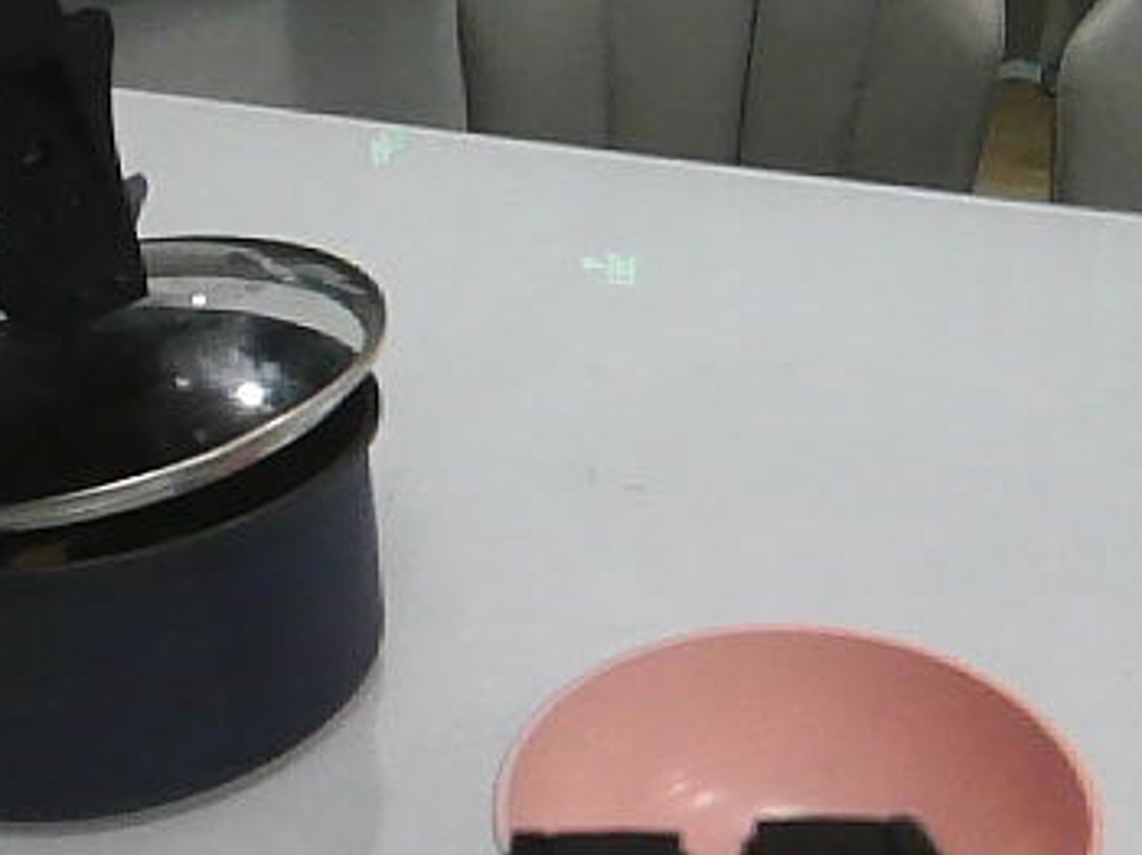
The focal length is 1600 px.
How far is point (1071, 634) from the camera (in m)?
0.523
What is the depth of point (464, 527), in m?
0.580
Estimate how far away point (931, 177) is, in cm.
129.8
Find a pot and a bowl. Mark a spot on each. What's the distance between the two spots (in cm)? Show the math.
Pot: at (76, 585), depth ≈ 39.5 cm
Bowl: at (699, 739), depth ≈ 41.3 cm
Difference in the image plane ≈ 15.8 cm
Depth difference = 41.3 - 39.5 = 1.8 cm
Straight-line distance = √(difference in the image plane² + depth difference²) = √(15.8² + 1.8²) = 15.9 cm
